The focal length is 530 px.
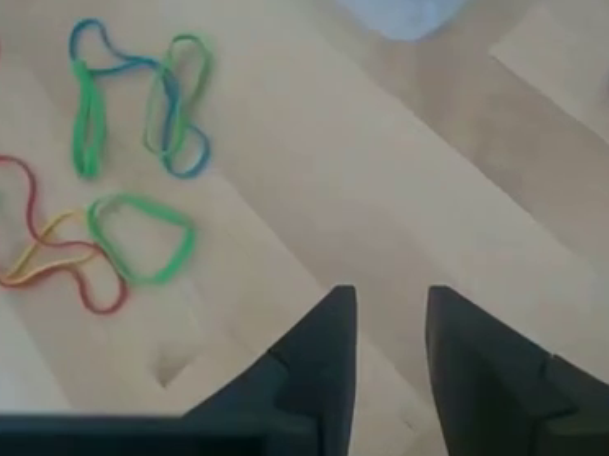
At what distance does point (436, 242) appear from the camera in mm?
247

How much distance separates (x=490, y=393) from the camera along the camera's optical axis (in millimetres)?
72

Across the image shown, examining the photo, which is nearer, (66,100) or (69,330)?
(69,330)

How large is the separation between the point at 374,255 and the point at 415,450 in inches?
3.49

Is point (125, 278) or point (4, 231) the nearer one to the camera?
point (125, 278)

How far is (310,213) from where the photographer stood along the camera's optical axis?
0.270 meters

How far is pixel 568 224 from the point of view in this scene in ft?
0.754

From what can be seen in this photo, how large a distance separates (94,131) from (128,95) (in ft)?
0.098

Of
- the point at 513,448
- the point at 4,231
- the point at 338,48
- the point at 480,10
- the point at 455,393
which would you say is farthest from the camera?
the point at 4,231

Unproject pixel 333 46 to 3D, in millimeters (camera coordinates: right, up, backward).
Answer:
(16, 99, -290)

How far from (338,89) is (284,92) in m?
0.031

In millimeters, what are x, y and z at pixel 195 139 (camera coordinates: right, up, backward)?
(-60, 50, -302)

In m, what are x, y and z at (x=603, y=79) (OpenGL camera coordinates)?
(0.140, 0.070, -0.240)

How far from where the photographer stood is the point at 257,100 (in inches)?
11.67

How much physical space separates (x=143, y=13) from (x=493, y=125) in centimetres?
22.6

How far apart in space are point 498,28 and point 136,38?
0.214 meters

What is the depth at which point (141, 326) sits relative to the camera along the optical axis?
0.930 ft

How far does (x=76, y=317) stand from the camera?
0.298m

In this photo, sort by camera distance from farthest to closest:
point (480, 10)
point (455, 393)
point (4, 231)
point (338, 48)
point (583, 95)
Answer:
1. point (4, 231)
2. point (338, 48)
3. point (480, 10)
4. point (583, 95)
5. point (455, 393)

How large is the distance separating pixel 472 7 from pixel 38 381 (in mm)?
304

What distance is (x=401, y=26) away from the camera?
0.915ft

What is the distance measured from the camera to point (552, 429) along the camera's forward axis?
0.183 feet

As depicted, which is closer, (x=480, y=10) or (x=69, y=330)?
(x=480, y=10)
